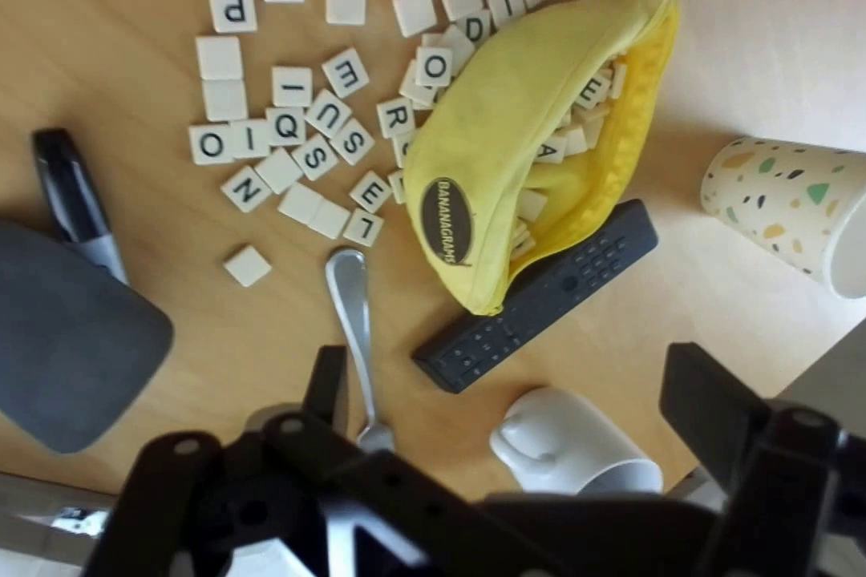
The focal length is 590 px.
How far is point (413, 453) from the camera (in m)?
0.438
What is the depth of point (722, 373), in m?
0.135
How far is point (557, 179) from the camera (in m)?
0.347
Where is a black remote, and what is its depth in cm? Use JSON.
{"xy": [534, 296], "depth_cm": 37.9}
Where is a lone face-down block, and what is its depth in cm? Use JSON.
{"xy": [248, 265], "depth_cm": 32.4}
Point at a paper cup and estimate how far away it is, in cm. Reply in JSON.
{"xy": [780, 207], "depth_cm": 35.5}
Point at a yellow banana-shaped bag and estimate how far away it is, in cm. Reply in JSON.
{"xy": [478, 151], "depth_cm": 30.7}
